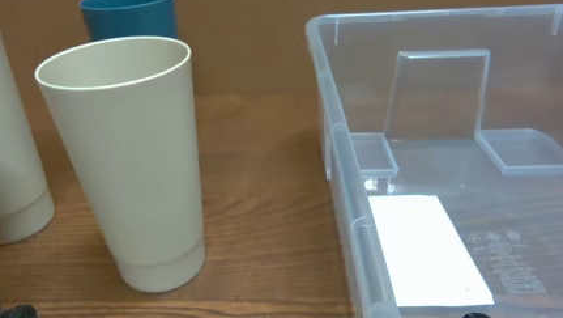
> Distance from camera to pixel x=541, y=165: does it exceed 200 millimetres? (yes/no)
Yes.
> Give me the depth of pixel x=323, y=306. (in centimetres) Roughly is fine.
29 centimetres.
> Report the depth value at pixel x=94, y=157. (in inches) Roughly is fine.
9 inches.
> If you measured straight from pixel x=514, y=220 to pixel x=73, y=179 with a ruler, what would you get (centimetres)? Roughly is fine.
42 centimetres.
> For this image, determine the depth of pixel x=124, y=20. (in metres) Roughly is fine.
0.37 metres.
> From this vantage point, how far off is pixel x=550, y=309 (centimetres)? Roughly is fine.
29 centimetres.
